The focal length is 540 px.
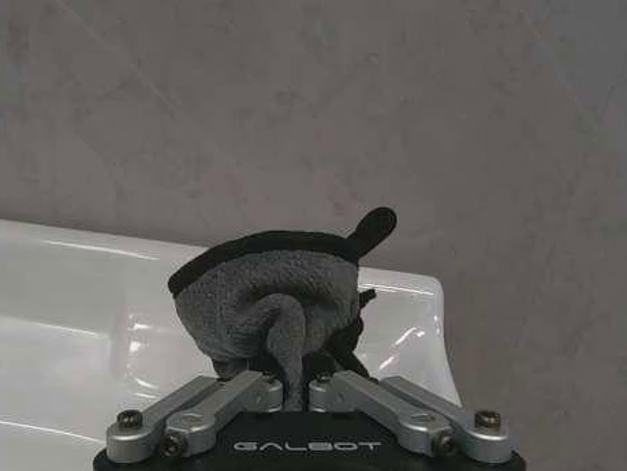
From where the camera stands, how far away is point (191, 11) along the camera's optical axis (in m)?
0.32

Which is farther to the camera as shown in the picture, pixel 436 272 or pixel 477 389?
pixel 477 389

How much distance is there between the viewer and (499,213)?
38.6cm

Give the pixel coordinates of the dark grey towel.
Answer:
(269,301)

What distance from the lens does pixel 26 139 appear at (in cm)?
34.7

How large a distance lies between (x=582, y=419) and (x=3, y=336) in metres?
0.47

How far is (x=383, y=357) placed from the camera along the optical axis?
360mm

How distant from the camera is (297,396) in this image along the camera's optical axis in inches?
6.76

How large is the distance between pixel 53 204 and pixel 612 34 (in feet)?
1.25

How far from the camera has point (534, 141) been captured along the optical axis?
0.36 metres

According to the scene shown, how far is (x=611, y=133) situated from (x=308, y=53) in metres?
0.20

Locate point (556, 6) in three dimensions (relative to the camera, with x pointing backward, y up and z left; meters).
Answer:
(-0.328, 0.136, -0.143)

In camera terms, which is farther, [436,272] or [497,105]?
[436,272]

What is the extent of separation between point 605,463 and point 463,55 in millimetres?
385

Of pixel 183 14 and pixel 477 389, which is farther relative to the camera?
pixel 477 389

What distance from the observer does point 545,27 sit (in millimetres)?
333

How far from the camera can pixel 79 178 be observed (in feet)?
1.18

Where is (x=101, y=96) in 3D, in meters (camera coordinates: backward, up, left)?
(-0.337, 0.092, 0.139)
